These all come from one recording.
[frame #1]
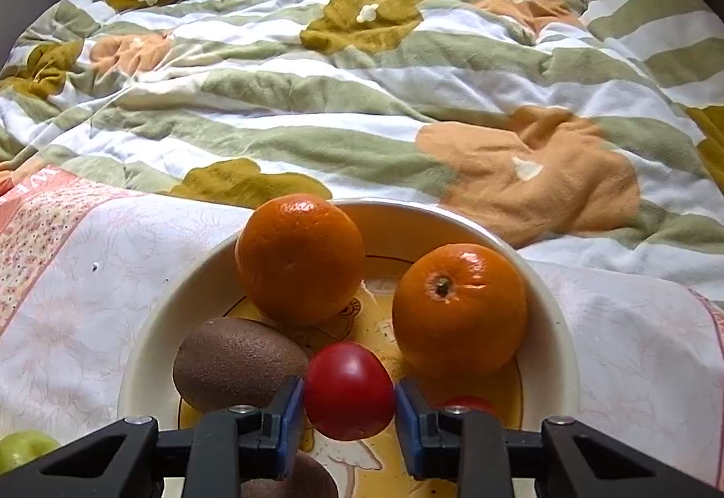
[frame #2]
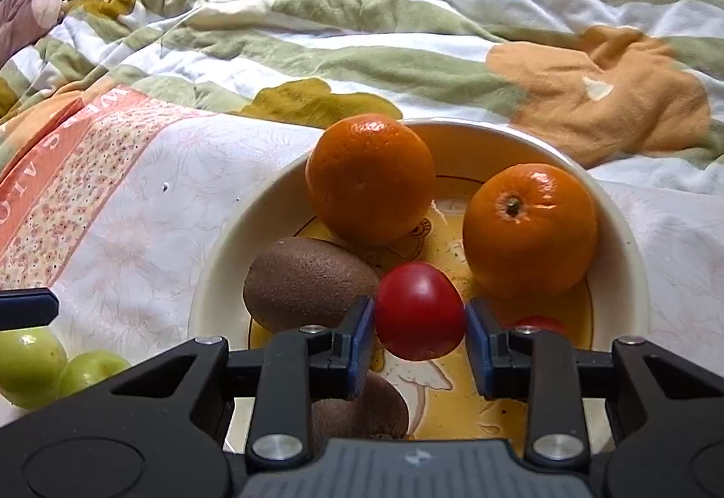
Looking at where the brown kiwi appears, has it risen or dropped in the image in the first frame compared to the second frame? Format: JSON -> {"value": "dropped"}
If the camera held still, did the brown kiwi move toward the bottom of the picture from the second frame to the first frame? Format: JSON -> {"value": "yes"}
